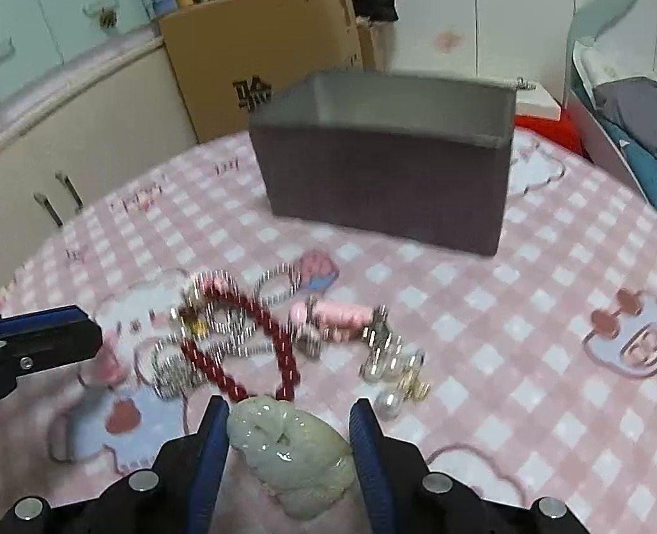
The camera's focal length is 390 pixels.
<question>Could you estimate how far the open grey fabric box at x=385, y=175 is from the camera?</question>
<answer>19.6 cm.</answer>
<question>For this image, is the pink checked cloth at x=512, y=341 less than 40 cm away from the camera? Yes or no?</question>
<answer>Yes.</answer>
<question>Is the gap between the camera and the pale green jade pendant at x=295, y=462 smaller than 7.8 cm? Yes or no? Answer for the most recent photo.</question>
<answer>No.</answer>
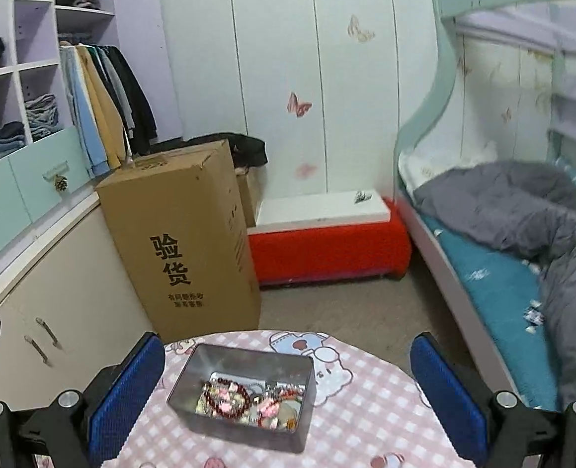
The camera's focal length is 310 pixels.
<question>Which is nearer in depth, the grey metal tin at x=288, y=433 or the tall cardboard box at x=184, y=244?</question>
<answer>The grey metal tin.</answer>
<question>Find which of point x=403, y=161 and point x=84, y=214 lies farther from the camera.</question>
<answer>Point x=403, y=161.</answer>
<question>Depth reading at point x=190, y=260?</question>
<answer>105.4 cm.</answer>
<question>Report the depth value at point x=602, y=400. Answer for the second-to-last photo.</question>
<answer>13.3 cm.</answer>
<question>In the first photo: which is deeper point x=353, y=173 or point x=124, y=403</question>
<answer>Point x=353, y=173.</answer>
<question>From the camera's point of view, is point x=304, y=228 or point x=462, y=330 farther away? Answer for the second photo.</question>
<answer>Point x=304, y=228.</answer>
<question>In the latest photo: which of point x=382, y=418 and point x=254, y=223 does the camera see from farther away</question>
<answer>Point x=254, y=223.</answer>
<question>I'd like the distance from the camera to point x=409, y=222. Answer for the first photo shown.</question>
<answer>21.0 cm.</answer>
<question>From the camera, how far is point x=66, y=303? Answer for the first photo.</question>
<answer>22.5 cm.</answer>
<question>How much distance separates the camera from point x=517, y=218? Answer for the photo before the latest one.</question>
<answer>22.2 cm.</answer>
